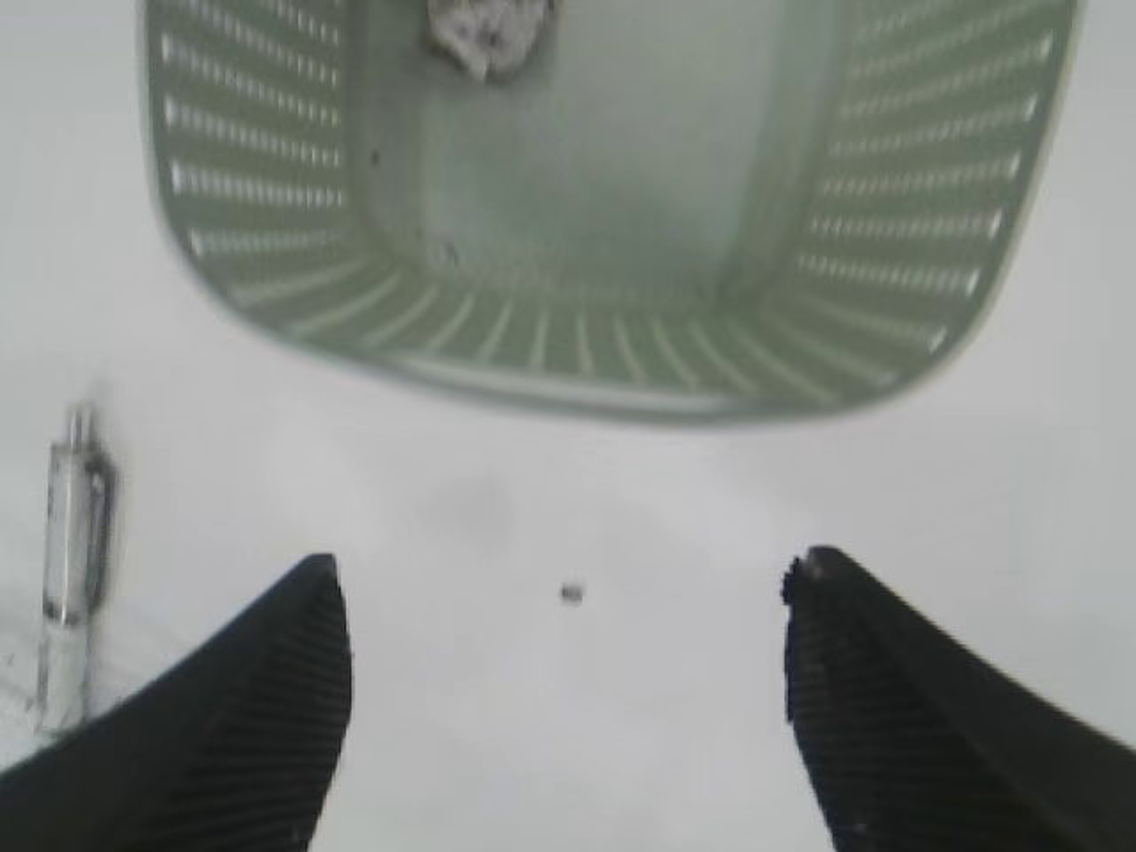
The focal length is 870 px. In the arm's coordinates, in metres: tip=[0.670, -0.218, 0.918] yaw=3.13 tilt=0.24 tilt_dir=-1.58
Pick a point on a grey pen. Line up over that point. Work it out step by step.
Grey pen: pixel (80, 492)
Going straight down, the gripper lands at: (553, 399)
Gap right in the picture ≈ -0.130 m
Gap up in the picture ≈ -0.024 m
Picture right, in the arm's axes = (cos(yaw), sin(yaw)) = (cos(3.13), sin(3.13)) = (-1.000, 0.012)
Picture up, in the arm's axes = (-sin(yaw), cos(yaw)) = (-0.012, -1.000)
Move = gap right × picture right + gap up × picture up = -0.130 × (-1.000, 0.012) + (-0.024) × (-0.012, -1.000) = (0.130, 0.022) m
New position = tip + move = (0.670, -0.218) + (0.130, 0.022) = (0.800, -0.196) m
Length of the move = √(0.130² + 0.022²) = 0.132 m
Lined up already (within 0.02 m)? 0.132 ≥ 0.02, so no
